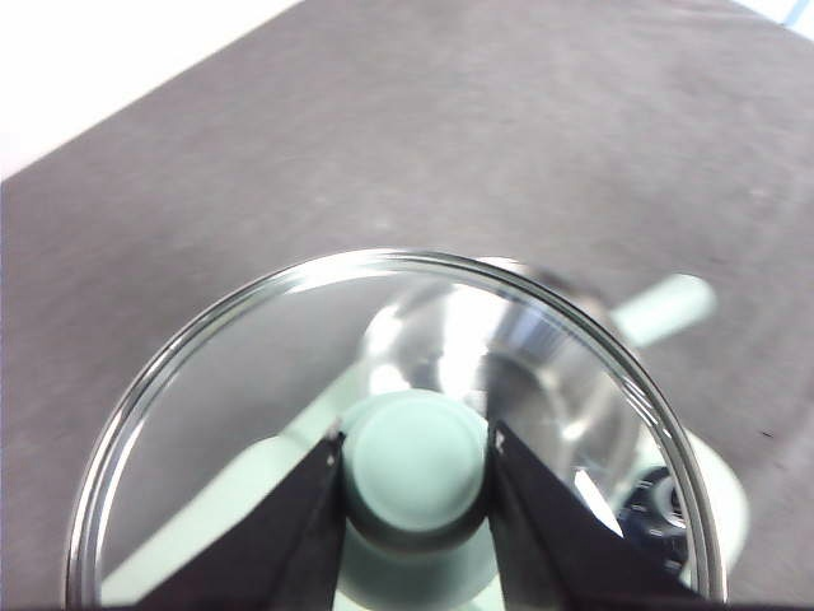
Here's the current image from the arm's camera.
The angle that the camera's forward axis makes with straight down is 28°.
